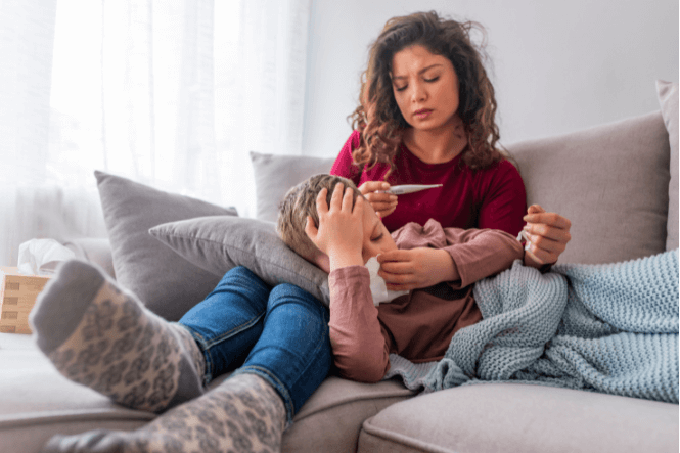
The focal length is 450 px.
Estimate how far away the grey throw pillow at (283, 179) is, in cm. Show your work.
Endpoints: (250, 161), (334, 161)
Actual size ≈ 30.8 cm
Size in pixels = 334 − 250 = 84 px
Depth = focal length × actual size / size in pixels = 450 × 30.8 / 84 = 165.0 cm
